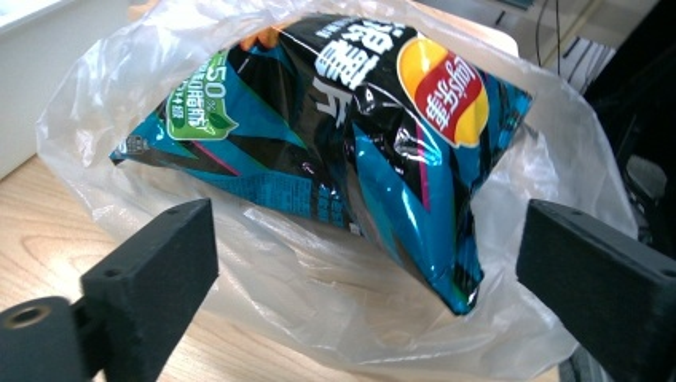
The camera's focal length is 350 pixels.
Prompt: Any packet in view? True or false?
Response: true

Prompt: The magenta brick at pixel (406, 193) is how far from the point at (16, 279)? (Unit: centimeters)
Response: I can't see the magenta brick here.

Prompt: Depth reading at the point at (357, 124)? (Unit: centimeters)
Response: 14.5 centimeters

